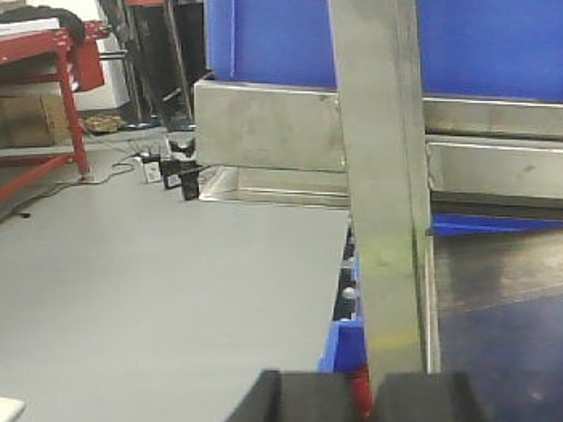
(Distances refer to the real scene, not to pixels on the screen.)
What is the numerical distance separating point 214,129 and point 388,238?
17.6cm

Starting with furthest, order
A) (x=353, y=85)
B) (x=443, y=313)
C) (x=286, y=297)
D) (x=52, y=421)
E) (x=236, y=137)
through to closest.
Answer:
1. (x=286, y=297)
2. (x=52, y=421)
3. (x=236, y=137)
4. (x=353, y=85)
5. (x=443, y=313)

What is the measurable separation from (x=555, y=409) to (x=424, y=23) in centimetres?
37.9

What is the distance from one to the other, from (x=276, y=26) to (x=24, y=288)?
2426mm

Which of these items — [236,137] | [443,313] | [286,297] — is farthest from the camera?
[286,297]

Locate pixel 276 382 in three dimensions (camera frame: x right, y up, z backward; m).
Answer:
(-0.001, -0.024, -0.112)

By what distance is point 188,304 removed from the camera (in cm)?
257.3

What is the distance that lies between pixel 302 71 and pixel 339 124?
0.077 meters

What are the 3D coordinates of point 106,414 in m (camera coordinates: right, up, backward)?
(-0.432, -0.506, -1.990)

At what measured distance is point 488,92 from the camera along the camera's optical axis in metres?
0.668

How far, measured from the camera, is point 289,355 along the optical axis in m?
2.135

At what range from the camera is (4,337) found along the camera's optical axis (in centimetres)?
253.1

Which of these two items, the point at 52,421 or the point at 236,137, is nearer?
the point at 236,137

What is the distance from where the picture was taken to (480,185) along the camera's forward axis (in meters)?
0.617

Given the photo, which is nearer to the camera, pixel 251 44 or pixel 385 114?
pixel 385 114

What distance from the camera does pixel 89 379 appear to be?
2185 mm

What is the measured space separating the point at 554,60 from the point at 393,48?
156 mm

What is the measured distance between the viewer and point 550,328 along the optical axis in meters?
0.452

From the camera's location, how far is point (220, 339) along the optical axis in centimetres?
229.9

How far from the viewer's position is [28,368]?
2.309 m

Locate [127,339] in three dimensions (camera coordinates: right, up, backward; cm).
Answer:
(-45.7, -38.3, -239.0)

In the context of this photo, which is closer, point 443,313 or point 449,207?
point 443,313

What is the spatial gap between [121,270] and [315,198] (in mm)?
2356
